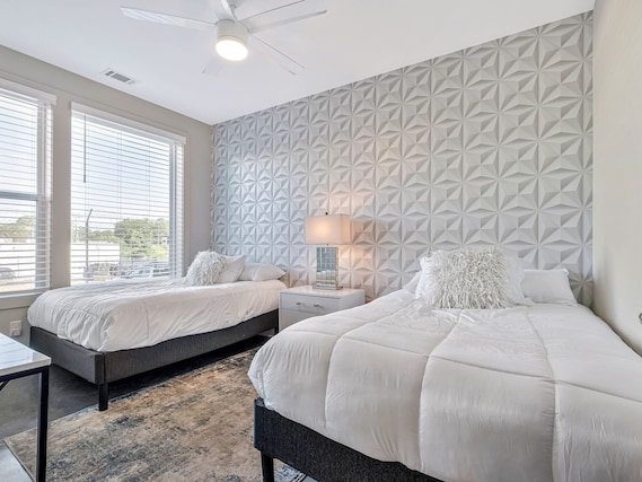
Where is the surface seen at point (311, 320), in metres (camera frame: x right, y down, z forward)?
(-0.04, 0.38, 1.60)

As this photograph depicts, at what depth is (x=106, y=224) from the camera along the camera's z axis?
3.56 metres

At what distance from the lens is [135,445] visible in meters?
1.77

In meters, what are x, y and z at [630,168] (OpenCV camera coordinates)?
(1.48, -0.35, 1.62)

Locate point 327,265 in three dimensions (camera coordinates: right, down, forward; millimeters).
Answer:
(69, 259, 3499)

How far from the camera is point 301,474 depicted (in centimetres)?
157

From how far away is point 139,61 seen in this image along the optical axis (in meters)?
3.06

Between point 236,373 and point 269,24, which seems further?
point 236,373

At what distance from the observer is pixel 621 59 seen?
5.81 ft

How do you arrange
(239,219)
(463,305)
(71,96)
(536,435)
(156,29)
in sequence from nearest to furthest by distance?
(536,435)
(463,305)
(156,29)
(71,96)
(239,219)

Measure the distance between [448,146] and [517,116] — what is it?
0.55m

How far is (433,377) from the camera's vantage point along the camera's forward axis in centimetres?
104

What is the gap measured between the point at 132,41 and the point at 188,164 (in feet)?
5.86

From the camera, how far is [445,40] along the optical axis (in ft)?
9.12

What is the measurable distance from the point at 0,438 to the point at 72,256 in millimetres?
1844

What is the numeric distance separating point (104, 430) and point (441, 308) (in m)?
2.08

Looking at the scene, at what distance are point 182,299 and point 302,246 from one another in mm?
1508

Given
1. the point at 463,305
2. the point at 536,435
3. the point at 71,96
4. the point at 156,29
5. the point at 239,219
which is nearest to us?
the point at 536,435

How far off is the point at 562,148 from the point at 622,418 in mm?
2391

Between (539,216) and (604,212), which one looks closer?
(604,212)

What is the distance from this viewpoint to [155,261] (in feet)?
13.3

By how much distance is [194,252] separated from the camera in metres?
4.49

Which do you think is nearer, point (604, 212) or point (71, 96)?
point (604, 212)
